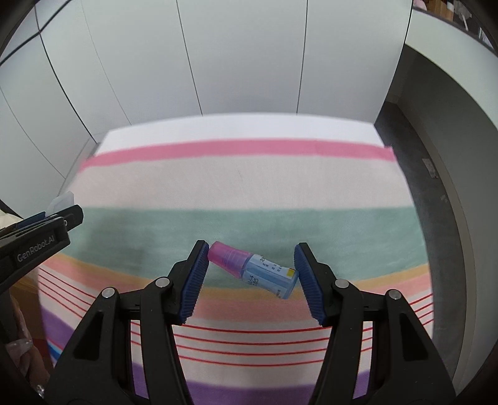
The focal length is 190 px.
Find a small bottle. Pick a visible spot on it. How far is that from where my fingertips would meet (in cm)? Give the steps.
Where the fingertips would meet: at (251, 249), depth ≈ 12.9 cm
Small bottle: at (254, 269), depth ≈ 10.6 cm
Forward = object depth − fingertip depth = 10.6 − 12.9 = -2.3 cm
Right of the fingertips ≈ 0.1 cm
Down from the fingertips ≈ 0.5 cm
Straight-line distance = √(forward² + right² + down²) = √((-2.3)² + 0.1² + 0.5²) = 2.4 cm
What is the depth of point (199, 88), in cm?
74.7
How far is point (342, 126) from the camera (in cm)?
28.3
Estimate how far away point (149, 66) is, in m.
0.619
